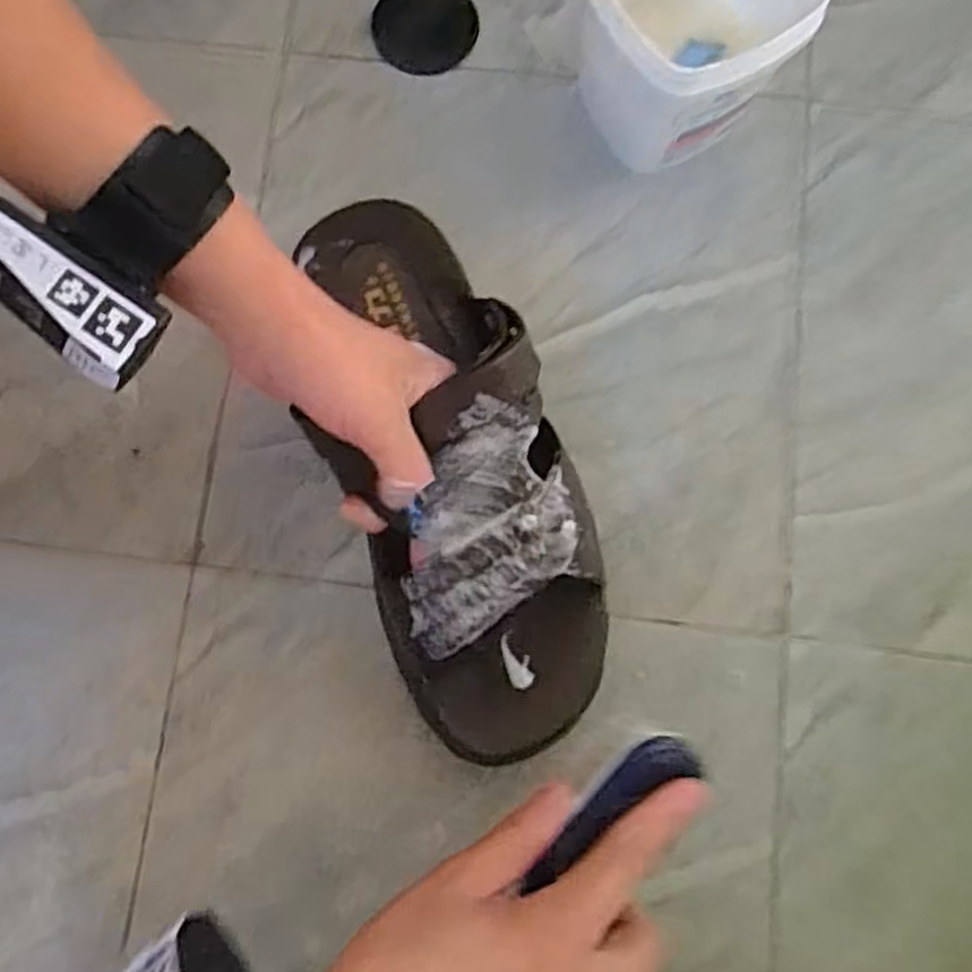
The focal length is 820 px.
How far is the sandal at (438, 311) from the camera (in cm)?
38.5
